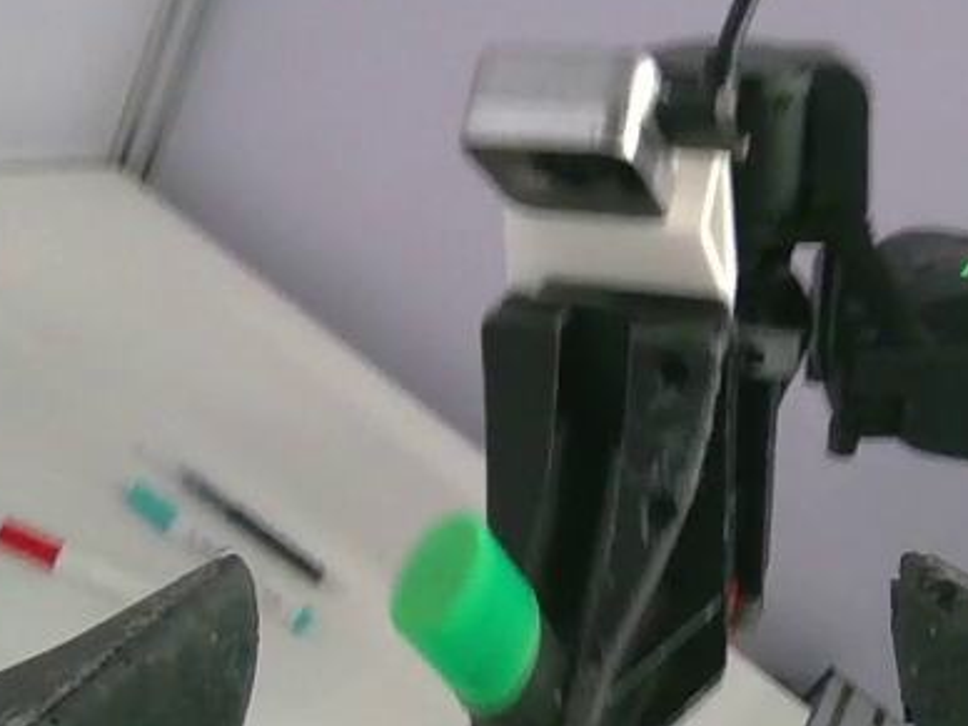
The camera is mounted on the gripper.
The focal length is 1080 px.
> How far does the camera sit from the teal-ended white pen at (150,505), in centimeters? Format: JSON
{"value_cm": 58.0}
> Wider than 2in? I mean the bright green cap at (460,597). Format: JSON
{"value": false}
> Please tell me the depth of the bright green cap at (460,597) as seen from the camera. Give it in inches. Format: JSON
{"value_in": 7.5}
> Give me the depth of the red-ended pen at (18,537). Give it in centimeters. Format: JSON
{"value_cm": 51.3}
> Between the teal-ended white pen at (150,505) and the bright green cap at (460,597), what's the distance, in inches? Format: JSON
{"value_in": 17.5}
